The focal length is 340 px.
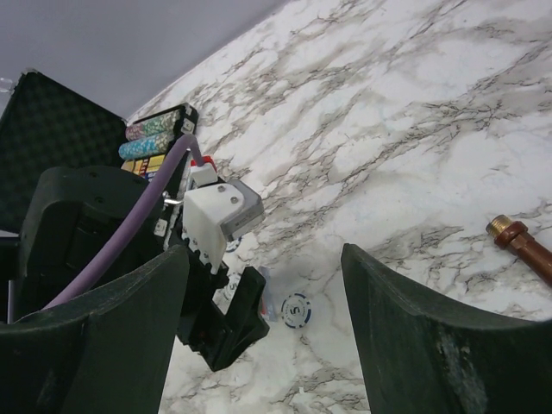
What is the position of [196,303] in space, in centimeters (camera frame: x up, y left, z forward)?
(-8.1, 7.0, 28.9)

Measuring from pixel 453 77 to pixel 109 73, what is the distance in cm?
71.7

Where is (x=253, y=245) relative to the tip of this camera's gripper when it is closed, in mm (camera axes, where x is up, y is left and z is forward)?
(-31, 29, 323)

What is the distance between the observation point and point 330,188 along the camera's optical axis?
42.7cm

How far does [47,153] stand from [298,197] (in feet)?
1.69

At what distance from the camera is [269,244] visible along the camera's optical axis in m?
0.46

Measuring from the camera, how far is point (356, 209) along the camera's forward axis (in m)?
0.40

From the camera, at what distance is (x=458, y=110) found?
36.2 cm

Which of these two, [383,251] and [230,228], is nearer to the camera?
[230,228]

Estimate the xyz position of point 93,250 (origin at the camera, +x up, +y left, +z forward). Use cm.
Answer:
(-2.5, 11.0, 20.0)

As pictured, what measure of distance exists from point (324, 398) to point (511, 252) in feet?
0.74

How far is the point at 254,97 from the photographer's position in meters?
0.58

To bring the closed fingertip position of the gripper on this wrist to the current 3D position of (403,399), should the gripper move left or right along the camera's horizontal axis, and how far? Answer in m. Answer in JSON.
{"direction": "right", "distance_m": 0.036}

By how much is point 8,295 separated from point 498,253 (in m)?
0.37

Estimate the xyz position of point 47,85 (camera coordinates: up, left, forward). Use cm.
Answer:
(23.6, 44.5, 64.3)

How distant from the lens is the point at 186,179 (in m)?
0.62

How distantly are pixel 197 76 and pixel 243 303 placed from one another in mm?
598

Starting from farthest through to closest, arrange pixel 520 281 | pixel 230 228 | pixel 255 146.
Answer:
pixel 255 146 > pixel 520 281 > pixel 230 228

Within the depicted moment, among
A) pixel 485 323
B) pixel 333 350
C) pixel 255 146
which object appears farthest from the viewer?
pixel 255 146

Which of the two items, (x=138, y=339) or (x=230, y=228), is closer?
(x=138, y=339)

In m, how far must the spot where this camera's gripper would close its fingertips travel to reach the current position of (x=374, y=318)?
0.06

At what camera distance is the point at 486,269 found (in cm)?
29.8

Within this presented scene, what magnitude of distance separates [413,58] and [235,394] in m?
0.47

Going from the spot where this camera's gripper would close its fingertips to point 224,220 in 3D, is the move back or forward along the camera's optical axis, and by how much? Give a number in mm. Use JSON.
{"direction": "forward", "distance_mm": 105}

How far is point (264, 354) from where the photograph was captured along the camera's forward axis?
404 mm

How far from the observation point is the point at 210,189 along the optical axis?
10.64 inches
